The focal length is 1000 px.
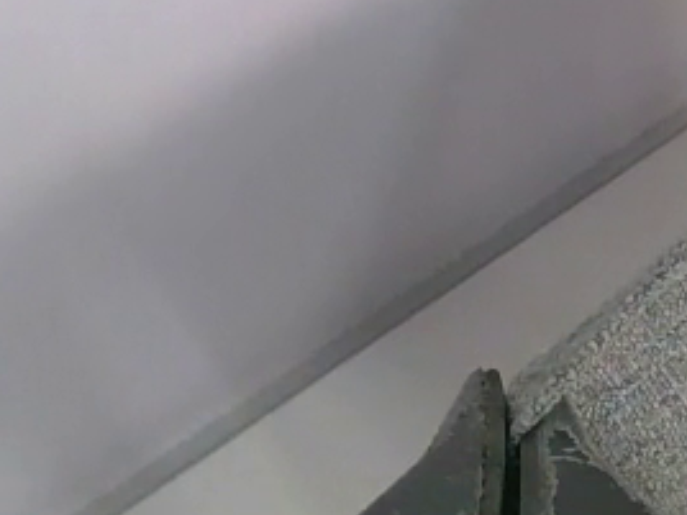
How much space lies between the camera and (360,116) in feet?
2.357

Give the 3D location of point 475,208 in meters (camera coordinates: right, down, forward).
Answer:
(0.112, -0.041, 0.834)

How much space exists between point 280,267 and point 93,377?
0.497ft

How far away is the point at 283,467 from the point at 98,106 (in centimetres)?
30.7

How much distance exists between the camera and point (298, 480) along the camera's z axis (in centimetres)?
76.3

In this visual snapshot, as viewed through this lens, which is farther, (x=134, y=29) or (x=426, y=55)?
(x=426, y=55)

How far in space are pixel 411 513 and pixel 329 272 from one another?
2.306 feet

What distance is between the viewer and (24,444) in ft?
2.462

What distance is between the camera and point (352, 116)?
2.350 ft

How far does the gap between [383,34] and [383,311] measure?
25.1cm

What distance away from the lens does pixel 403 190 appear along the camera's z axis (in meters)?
0.782

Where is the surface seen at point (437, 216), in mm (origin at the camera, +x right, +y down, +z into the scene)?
(78, -33, 816)

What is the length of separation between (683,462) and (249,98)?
1.756 ft

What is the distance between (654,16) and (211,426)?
1.616 feet

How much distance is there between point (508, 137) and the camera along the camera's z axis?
80.3cm

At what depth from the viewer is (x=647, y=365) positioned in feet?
0.513

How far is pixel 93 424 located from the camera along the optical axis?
769 millimetres

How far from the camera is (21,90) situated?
0.596 metres

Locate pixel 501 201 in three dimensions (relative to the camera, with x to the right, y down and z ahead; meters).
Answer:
(0.135, -0.048, 0.844)
